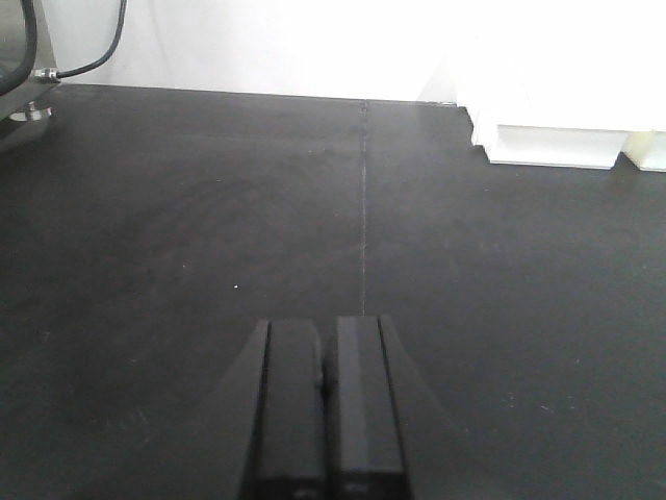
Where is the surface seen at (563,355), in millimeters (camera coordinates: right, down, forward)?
(153, 80, 328)

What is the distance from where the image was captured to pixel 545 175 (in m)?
0.544

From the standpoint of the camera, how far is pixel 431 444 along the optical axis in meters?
0.073

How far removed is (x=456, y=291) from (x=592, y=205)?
0.673 feet

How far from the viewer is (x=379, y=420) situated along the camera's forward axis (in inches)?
3.17

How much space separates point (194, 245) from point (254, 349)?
0.334m

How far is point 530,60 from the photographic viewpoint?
2.277 ft

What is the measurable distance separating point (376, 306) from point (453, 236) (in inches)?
4.68

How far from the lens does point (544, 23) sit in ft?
2.215

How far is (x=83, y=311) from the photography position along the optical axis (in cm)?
35.2

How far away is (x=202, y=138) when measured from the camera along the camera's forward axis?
2.002ft

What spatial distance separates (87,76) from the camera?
762 millimetres

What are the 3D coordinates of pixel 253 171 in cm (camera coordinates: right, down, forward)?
(-7.2, -6.0, 54.0)

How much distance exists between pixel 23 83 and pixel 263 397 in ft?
2.095

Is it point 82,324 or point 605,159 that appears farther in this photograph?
point 605,159

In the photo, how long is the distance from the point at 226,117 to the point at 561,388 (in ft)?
1.675

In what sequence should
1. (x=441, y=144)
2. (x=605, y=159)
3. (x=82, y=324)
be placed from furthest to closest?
(x=441, y=144) > (x=605, y=159) > (x=82, y=324)

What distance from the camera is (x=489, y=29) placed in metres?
0.681

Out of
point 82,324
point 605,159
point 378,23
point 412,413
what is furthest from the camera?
point 378,23

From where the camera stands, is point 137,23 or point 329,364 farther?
point 137,23

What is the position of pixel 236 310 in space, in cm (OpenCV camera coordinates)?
(-5.9, 5.7, 35.6)

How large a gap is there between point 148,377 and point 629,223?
0.422 m

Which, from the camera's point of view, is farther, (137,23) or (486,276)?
(137,23)
